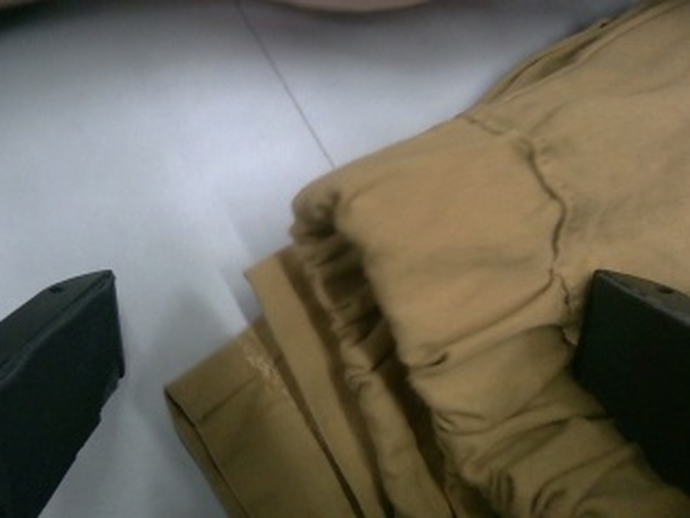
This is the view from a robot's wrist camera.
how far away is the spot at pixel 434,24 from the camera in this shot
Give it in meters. 0.136 m, roughly.
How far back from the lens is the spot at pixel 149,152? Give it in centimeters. That's 11.4 cm.
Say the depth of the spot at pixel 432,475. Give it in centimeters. The spot at pixel 432,475 sits about 7.7 cm away.
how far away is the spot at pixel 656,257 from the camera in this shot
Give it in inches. The camera is 3.3 in from the spot at pixel 656,257.
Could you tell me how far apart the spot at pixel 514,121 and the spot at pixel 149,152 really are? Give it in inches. I get 3.3 in.
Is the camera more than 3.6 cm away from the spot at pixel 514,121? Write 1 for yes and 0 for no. 1
